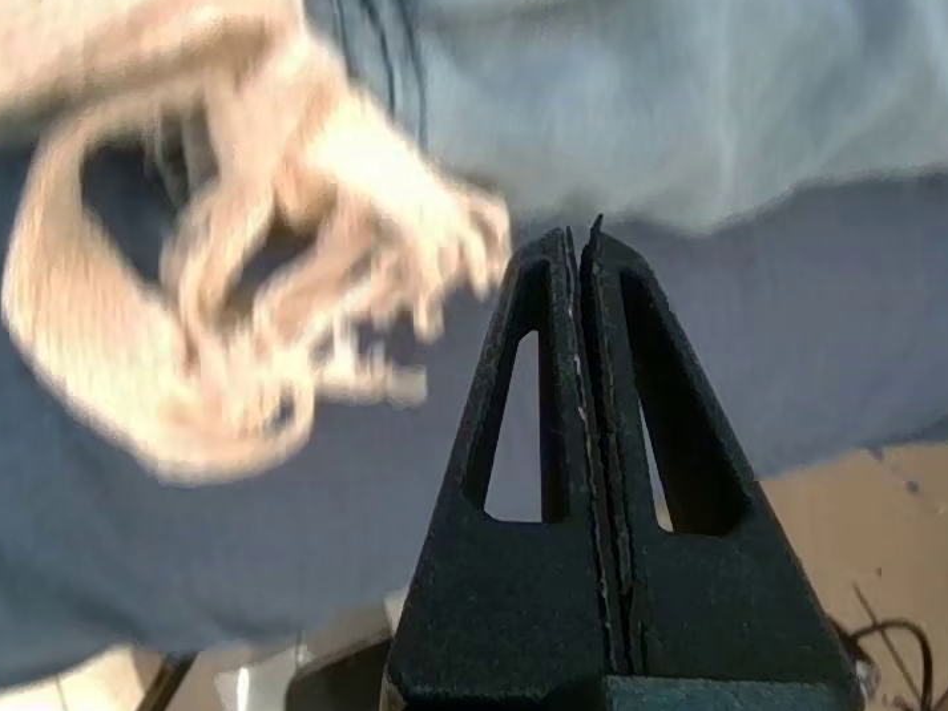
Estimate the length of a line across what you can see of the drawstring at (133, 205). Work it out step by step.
Physical size ~ 7.7 cm
Endpoints: (0, 303), (339, 55)
Size in pixels = sqrt((339 - 0)**2 + (303 - 55)**2) = 420 px
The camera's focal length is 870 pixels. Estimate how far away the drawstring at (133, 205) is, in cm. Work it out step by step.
Distance from the camera = focal length * physical size / size in pixels = 870 * 7.7 / 420 = 15.9 cm
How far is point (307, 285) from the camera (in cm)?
17.2
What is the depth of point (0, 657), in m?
0.225
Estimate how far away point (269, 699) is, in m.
0.572
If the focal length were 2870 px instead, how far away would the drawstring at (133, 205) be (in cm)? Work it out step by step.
Distance from the camera = focal length * physical size / size in pixels = 2870 * 7.7 / 420 = 52.6 cm
